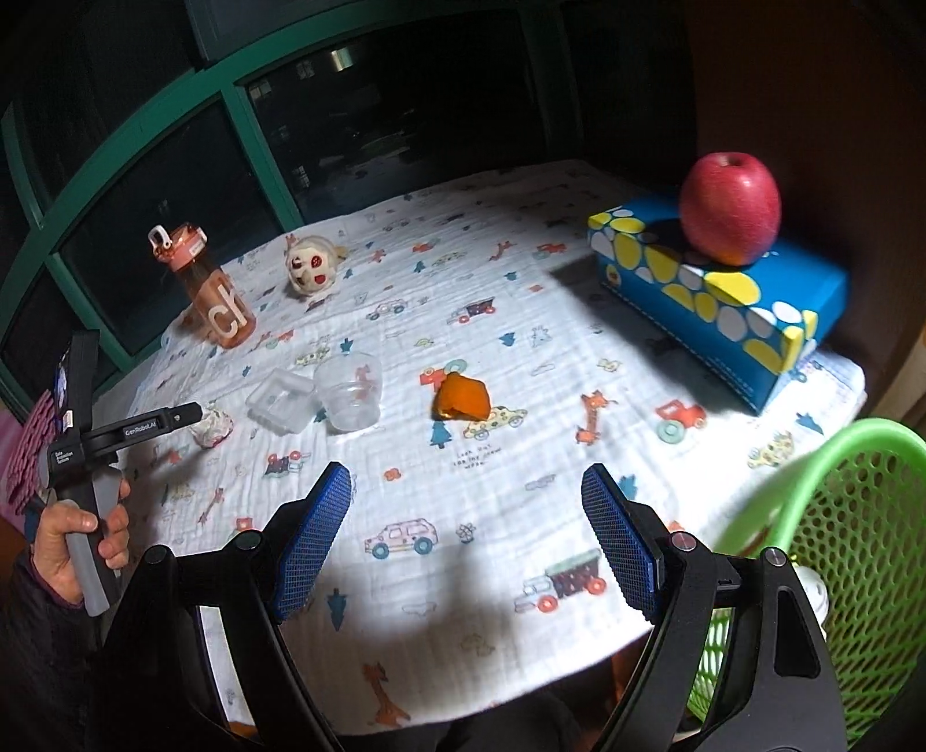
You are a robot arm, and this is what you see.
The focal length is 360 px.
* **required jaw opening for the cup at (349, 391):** 6.2 cm
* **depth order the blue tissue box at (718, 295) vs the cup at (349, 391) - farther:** the cup
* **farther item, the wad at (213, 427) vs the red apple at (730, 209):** the wad
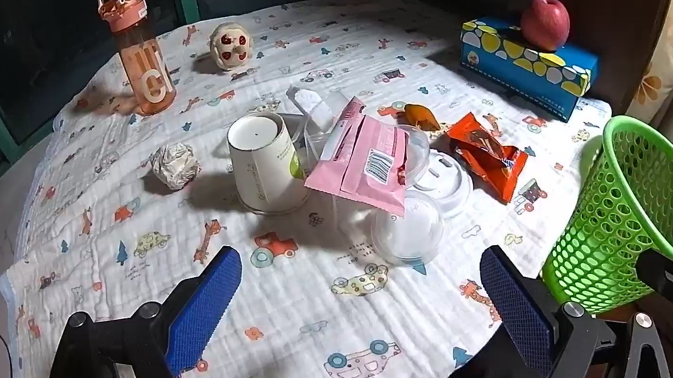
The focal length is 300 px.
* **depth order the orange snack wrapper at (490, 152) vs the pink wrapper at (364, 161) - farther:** the orange snack wrapper
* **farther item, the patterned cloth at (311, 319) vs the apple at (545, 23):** the apple
